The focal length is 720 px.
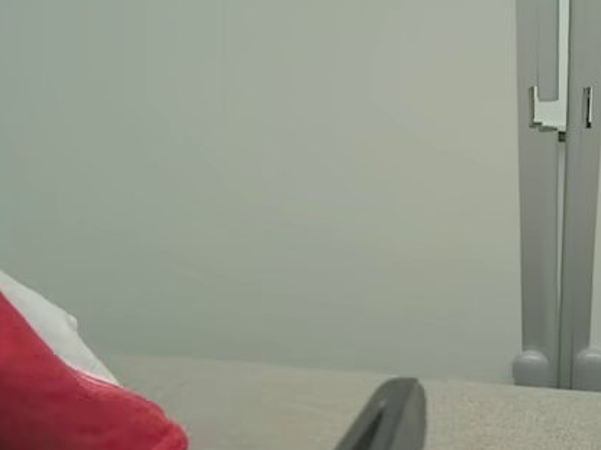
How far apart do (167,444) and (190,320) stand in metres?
0.459

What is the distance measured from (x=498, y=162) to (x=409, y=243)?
0.362 ft

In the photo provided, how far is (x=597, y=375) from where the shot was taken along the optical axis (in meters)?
0.622

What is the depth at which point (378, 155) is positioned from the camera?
0.629m

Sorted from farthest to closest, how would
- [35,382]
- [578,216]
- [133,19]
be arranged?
[133,19] → [578,216] → [35,382]

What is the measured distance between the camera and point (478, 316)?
25.25 inches

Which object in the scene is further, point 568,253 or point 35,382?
point 568,253

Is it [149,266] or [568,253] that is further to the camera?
[149,266]

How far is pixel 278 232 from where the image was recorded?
0.689 m

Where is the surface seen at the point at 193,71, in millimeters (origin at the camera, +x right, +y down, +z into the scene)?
(-81, -123, 670)

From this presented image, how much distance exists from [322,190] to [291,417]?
0.320 meters

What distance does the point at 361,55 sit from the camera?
0.609 meters

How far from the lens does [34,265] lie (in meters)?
0.806

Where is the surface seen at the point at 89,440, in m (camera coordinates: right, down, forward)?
(-0.077, 0.081, 0.293)

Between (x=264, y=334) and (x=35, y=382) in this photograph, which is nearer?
(x=35, y=382)

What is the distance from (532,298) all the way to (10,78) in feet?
1.599

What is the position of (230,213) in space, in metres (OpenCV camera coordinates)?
(-0.058, -0.009, 0.701)

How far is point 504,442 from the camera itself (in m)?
0.319

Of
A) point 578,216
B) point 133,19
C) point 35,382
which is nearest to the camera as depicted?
point 35,382

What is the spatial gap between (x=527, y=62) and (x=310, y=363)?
355mm

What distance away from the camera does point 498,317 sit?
63.5 centimetres

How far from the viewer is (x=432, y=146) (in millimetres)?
608

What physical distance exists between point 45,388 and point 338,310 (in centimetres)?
42.3
